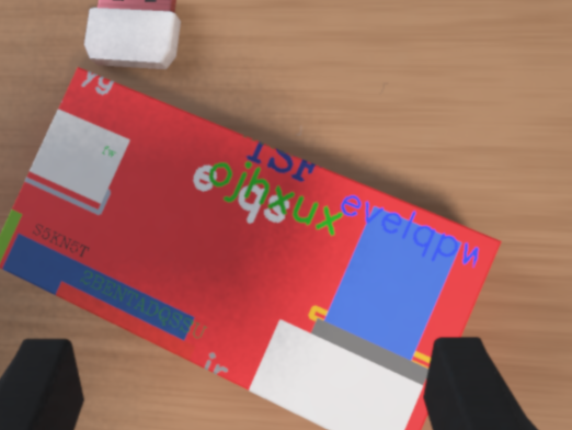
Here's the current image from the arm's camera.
Input: So how far is the box @ (244, 260) from the plug @ (133, 29)? Report lengths in inches. Format: JSON
Output: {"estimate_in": 4.7}
Input: So how far is the spot at (558, 66) from the spot at (550, 417)? Report lengths in inches. Format: JSON
Output: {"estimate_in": 5.5}
Input: So how far is the spot at (71, 286) from the spot at (501, 94)? Report lengths in inches. Format: JSON
Output: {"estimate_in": 7.3}
Input: So how far is the spot at (204, 0) from the spot at (320, 163)? Report lengths in inches. Format: JSON
Output: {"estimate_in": 3.6}
